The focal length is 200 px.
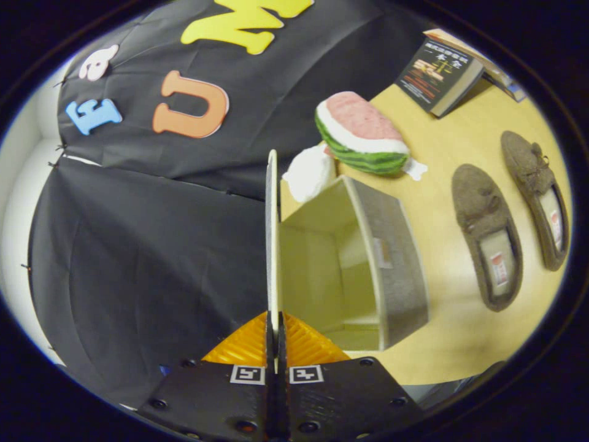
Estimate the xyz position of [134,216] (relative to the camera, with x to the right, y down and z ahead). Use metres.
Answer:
(-0.793, -0.032, 0.741)

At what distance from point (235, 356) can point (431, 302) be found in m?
0.327

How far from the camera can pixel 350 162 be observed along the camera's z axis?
1.264 feet

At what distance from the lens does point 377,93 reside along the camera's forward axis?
1.655 feet

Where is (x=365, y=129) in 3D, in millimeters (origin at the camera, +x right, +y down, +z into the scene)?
(138, -198, 321)

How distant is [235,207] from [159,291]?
64.3cm

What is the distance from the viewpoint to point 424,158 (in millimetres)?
322

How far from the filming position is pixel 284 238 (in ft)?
1.216

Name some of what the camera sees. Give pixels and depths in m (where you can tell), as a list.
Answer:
- grey felt storage box [374, 264]: 0.194 m
- yellow wooden table [447, 153]
- black cloth wall [146, 246]: 0.757 m
- plush watermelon slice [359, 132]: 0.328 m
- dark-covered book [438, 77]

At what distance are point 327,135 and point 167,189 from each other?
0.850 metres

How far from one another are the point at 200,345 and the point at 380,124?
49.43 inches

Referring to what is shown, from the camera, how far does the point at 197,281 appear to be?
33.58 inches

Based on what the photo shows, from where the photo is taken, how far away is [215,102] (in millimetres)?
547

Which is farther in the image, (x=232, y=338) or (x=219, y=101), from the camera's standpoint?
(x=219, y=101)

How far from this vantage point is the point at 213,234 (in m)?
0.931

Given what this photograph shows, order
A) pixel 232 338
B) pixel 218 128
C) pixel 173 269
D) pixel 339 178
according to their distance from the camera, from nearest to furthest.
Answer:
pixel 232 338, pixel 339 178, pixel 218 128, pixel 173 269

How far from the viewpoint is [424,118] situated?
0.314 meters
